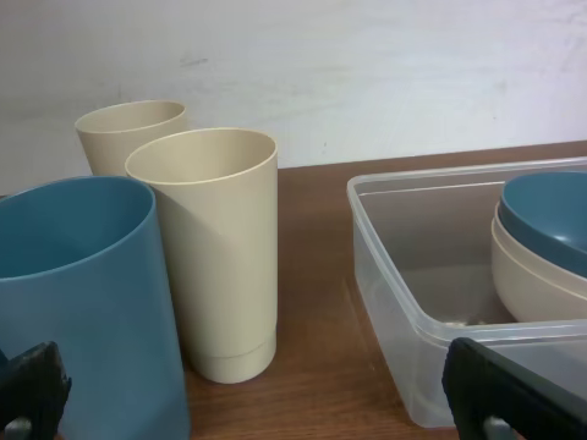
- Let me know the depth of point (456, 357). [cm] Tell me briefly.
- Point (456, 357) sits 9.4 centimetres from the camera.
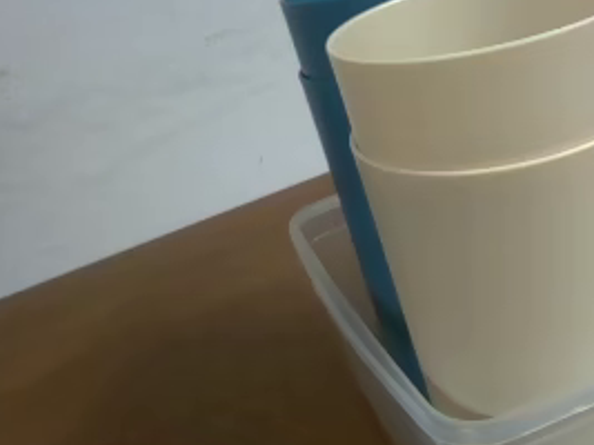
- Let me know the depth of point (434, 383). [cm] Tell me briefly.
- Point (434, 383) sits 24.1 centimetres from the camera.
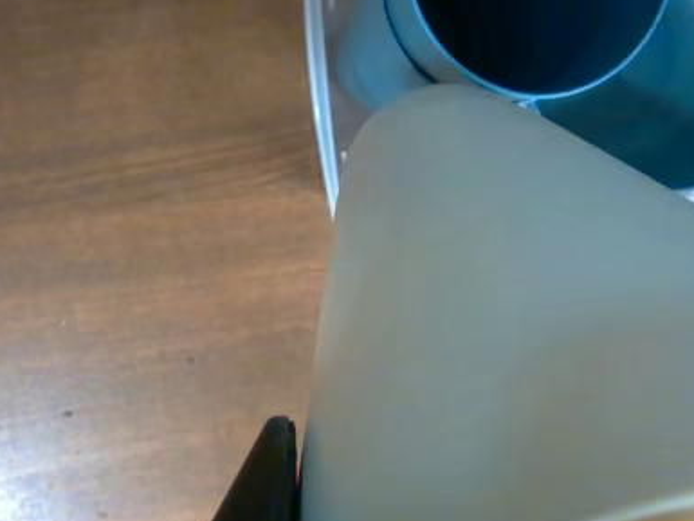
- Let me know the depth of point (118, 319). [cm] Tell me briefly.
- Point (118, 319) sits 38.5 centimetres from the camera.
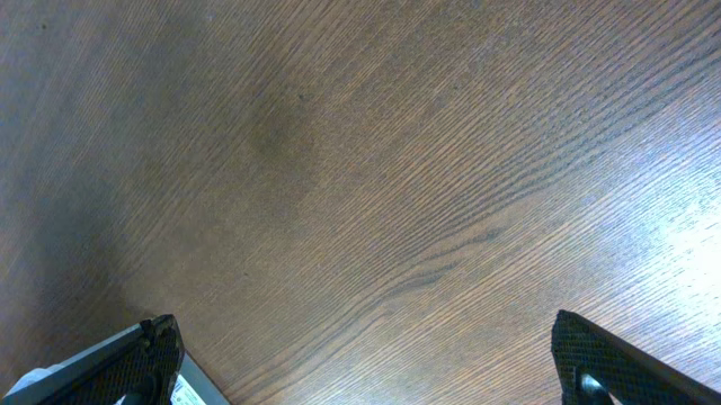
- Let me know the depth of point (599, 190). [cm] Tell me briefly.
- Point (599, 190) sits 21.9 centimetres from the camera.
